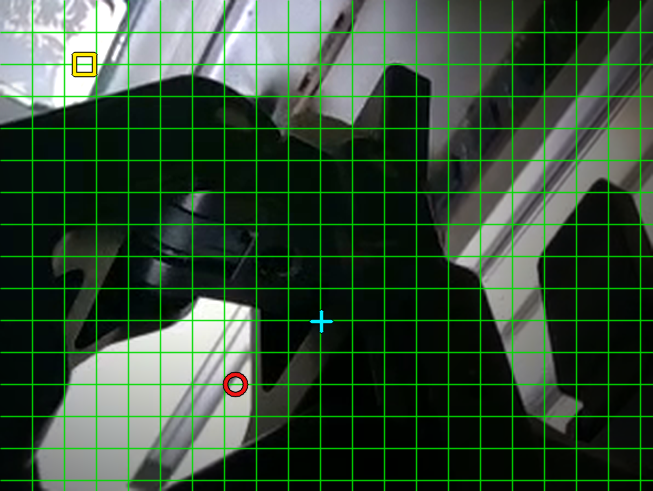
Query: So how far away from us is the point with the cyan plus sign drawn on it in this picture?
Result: 10 centimetres
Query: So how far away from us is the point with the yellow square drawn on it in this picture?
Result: 18 centimetres
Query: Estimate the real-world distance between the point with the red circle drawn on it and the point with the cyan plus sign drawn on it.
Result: 15 centimetres
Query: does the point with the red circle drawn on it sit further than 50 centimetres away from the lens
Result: no
